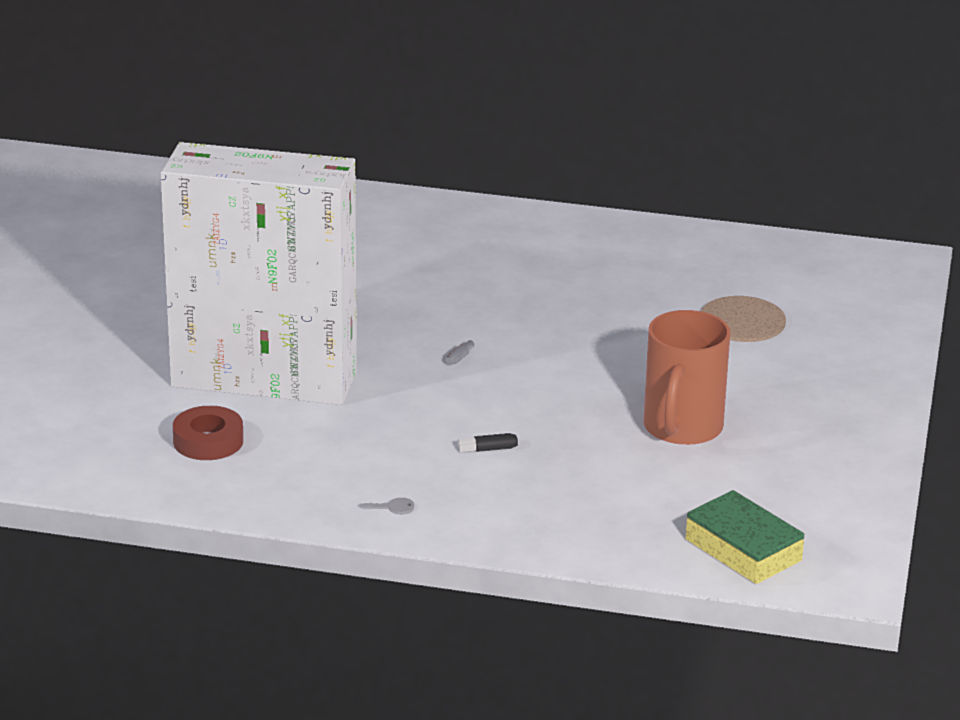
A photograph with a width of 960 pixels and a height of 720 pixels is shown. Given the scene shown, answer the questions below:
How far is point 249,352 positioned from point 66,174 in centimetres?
50.7

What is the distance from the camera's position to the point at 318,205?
244.7 centimetres

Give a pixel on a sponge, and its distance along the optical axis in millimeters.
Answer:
[745, 536], 2325 millimeters

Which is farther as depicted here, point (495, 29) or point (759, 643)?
point (495, 29)

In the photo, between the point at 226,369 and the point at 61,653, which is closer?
the point at 226,369

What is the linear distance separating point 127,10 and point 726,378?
302.3 cm

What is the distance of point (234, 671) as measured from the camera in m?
3.507

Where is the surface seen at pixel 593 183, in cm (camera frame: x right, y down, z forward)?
(19.6, -30.4, 469.8)

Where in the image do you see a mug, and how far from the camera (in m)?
(686, 376), 2.465 m

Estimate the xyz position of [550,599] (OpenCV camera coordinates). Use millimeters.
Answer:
(60, 205, 2334)

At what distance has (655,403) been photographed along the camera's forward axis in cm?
249.6

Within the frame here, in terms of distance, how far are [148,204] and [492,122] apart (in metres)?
2.058

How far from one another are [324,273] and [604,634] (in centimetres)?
123.0

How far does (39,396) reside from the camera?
2556 millimetres

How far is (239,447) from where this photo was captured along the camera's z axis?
2482 mm

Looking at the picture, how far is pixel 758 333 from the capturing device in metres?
2.671

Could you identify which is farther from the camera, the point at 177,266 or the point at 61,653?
the point at 61,653

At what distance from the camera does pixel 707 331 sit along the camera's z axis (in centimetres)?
251.7

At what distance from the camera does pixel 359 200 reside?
2.906 m
